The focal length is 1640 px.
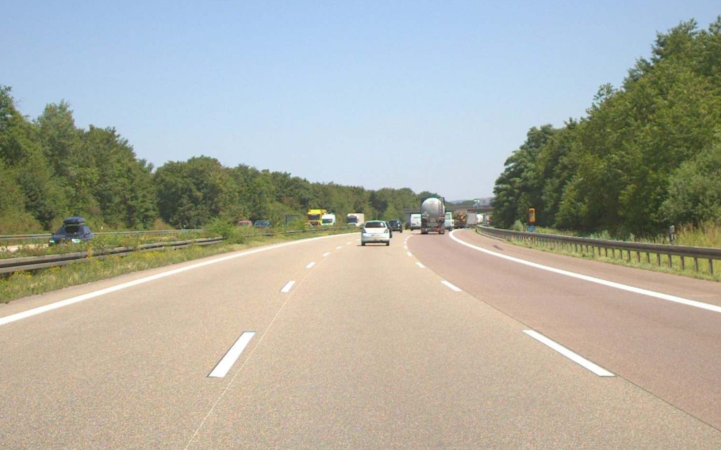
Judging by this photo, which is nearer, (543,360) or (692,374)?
(692,374)

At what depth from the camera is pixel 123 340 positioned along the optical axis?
21.3 metres

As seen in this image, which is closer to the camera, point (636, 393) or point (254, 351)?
point (636, 393)

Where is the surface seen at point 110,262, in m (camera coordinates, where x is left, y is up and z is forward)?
(7.36, -1.12, 48.45)

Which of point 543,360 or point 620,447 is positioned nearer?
point 620,447

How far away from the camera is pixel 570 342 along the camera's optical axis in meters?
20.6

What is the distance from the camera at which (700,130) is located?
79.5 m

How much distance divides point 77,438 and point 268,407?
2.30 meters

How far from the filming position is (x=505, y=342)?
20564mm

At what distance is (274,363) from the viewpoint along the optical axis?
17.7 m

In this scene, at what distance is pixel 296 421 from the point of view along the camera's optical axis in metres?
12.3

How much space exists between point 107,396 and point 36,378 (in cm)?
196

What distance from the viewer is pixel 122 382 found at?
51.1 feet

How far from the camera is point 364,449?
11.1 m

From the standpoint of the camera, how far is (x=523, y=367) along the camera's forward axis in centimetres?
1720

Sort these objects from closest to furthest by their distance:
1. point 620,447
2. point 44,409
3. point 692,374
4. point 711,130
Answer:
1. point 620,447
2. point 44,409
3. point 692,374
4. point 711,130

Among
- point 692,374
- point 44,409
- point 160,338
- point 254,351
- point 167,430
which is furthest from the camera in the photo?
point 160,338

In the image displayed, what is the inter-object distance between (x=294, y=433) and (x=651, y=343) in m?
9.51

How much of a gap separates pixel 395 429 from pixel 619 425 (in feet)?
5.65

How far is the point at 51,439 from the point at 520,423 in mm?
3515

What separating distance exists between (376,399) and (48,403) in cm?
278

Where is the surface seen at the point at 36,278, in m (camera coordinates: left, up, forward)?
(7.03, -1.15, 35.77)

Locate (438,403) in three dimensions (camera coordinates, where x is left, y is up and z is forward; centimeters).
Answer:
(-66, -150, 1388)
